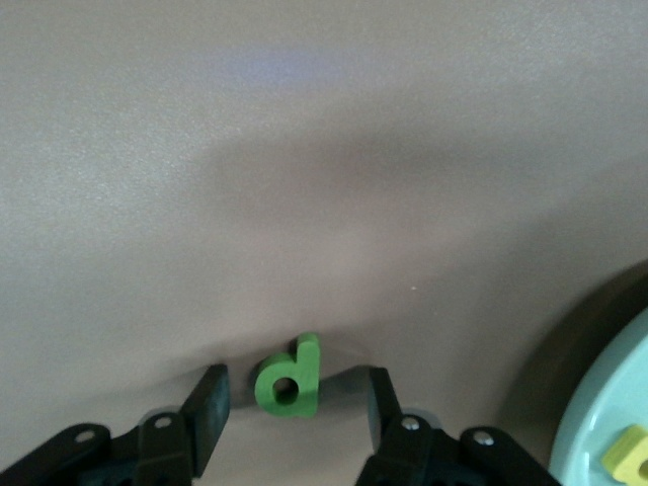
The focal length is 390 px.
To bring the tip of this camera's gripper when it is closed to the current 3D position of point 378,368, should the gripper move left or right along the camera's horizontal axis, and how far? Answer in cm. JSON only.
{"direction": "right", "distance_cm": 3.1}

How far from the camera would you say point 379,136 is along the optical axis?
13.9 cm

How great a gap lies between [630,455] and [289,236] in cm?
16.5

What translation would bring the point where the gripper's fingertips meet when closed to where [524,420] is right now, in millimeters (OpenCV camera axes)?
(95, 15, 2)

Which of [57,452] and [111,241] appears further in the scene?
[111,241]

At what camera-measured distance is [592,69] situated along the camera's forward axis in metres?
0.137

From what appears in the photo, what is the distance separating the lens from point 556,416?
0.165 metres

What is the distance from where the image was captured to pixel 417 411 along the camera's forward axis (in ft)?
0.534

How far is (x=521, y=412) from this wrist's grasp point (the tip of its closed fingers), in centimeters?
9.4

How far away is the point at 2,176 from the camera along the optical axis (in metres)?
0.135

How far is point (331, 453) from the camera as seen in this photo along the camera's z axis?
0.542 feet

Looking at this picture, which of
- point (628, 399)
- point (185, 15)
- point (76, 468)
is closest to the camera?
point (76, 468)

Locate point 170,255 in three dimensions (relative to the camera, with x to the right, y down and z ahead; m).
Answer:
(-0.057, 0.004, 0.144)

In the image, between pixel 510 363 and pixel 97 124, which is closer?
pixel 97 124

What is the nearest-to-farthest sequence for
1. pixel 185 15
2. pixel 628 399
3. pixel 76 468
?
pixel 76 468 < pixel 185 15 < pixel 628 399

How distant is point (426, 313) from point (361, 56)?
0.097m

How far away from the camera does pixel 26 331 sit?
147 mm

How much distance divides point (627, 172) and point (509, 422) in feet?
0.362

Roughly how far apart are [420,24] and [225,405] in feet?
0.516

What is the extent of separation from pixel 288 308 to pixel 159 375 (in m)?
0.058

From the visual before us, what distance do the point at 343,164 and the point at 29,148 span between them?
0.109 m

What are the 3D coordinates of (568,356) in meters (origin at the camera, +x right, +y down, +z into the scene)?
(0.100, 0.046, 0.160)

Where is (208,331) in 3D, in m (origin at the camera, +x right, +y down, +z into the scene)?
(-0.046, 0.034, 0.151)

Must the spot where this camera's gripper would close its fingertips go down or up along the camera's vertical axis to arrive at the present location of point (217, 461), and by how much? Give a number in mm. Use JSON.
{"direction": "down", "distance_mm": 31}

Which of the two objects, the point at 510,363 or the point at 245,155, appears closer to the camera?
the point at 245,155

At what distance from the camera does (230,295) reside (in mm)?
148

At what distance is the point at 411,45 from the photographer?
0.133 metres
